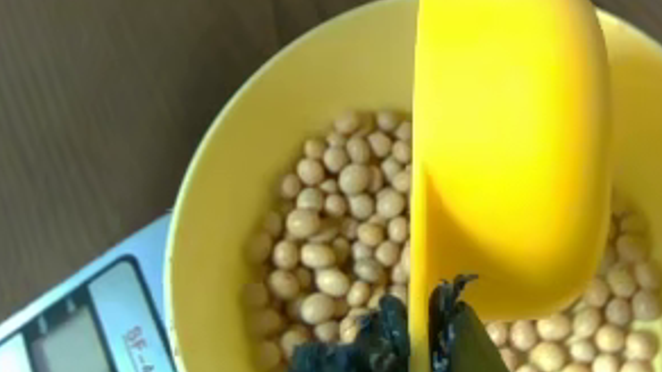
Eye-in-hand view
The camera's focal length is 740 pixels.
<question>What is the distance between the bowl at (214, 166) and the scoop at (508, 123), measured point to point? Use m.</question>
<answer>Approximately 0.09 metres.</answer>
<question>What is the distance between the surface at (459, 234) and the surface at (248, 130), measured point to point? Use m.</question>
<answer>Approximately 0.08 metres.</answer>
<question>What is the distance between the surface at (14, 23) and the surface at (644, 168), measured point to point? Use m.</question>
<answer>Approximately 0.27 metres.</answer>
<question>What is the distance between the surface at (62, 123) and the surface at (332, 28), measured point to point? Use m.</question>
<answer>Approximately 0.16 metres.</answer>
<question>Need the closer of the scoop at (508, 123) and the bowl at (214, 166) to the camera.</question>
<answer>The scoop.</answer>
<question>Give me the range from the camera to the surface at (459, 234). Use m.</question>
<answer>Approximately 0.10 metres.</answer>
